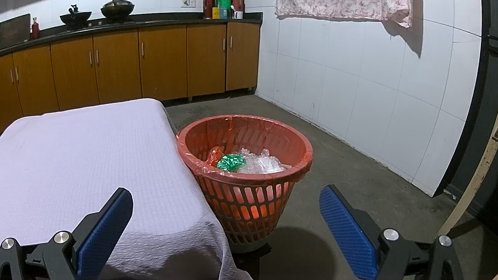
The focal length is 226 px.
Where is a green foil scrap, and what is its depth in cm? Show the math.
Pixel: (228, 161)
Endpoints: (217, 162), (246, 164)
Span in pixels = √((246 − 217)² + (164 − 162)²) = 29 px
Real span ≈ 6.6 cm
Distance = focal length × real span ÷ span in pixels = 226 × 6.6 ÷ 29 = 51.4 cm
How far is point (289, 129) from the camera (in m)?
0.527
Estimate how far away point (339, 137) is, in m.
1.497
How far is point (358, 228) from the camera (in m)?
0.071
